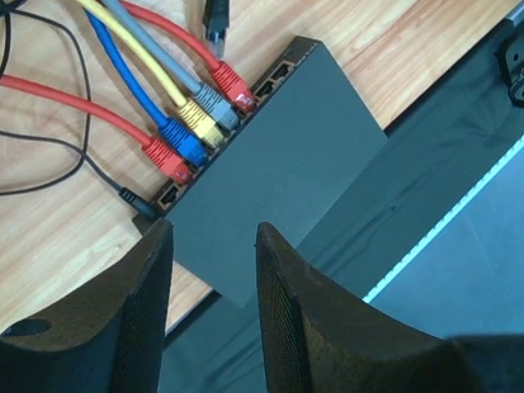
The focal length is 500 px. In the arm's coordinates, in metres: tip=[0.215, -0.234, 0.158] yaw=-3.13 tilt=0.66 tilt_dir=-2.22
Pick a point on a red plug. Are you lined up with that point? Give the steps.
Red plug: pixel (164, 157)
Going straight down, the gripper lands at: (102, 121)
Error right in the picture: about 0.034 m
Error up in the picture: about -0.025 m
Picture right, in the arm's axes = (cos(yaw), sin(yaw)) = (cos(-3.13), sin(-3.13)) = (-1.000, -0.012)
Picture up, in the arm's axes = (-sin(yaw), cos(yaw)) = (0.012, -1.000)
Move = error right * picture right + error up * picture up = 0.034 * (-1.000, -0.012) + (-0.025) * (0.012, -1.000) = (-0.034, 0.025) m
Goal = tip + move = (0.215, -0.234) + (-0.034, 0.025) = (0.181, -0.209) m
Length of the move = sqrt((-0.034)^2 + 0.025^2) = 0.042 m
Lined up (within 0.02 m)? 0.042 >= 0.02, so no
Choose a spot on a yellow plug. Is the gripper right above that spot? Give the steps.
Yellow plug: pixel (196, 117)
Going straight down, the gripper lands at: (102, 121)
Error right in the picture: about 0.052 m
Error up in the picture: about -0.003 m
Picture right, in the arm's axes = (cos(yaw), sin(yaw)) = (cos(-3.13), sin(-3.13)) = (-1.000, -0.012)
Picture up, in the arm's axes = (-sin(yaw), cos(yaw)) = (0.012, -1.000)
Move = error right * picture right + error up * picture up = 0.052 * (-1.000, -0.012) + (-0.003) * (0.012, -1.000) = (-0.052, 0.002) m
Goal = tip + move = (0.215, -0.234) + (-0.052, 0.002) = (0.163, -0.232) m
Length of the move = sqrt((-0.052)^2 + 0.002^2) = 0.052 m
Lined up (within 0.02 m)? 0.052 >= 0.02, so no
